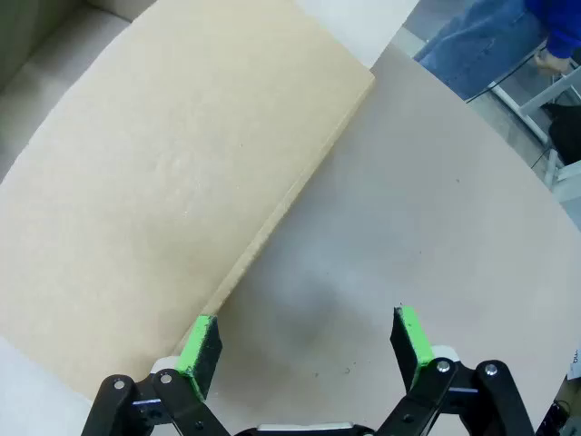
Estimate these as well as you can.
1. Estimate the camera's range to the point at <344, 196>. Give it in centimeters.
Approximately 28.0 centimeters
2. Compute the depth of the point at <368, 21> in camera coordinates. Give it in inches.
Approximately 7.3 inches
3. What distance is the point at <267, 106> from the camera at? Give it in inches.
Approximately 6.1 inches
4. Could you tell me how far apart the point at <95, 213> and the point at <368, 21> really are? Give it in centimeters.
Approximately 19.8 centimeters
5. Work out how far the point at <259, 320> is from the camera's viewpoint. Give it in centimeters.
Approximately 25.5 centimeters
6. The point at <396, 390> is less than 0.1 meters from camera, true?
No
